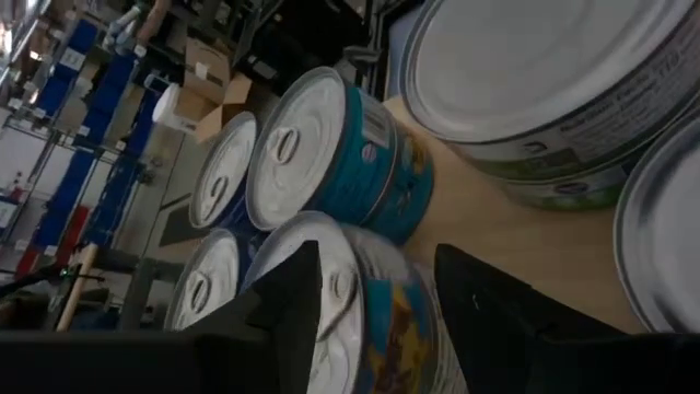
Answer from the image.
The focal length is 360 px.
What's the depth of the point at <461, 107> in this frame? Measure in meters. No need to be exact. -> About 0.11 m.
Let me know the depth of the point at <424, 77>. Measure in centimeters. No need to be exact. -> About 12 cm.
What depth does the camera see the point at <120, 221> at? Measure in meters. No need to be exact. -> About 3.91 m.
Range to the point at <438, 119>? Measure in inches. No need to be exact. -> About 4 in.
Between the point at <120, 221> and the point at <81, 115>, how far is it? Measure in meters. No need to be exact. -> About 1.17 m.
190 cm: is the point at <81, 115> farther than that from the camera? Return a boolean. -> True
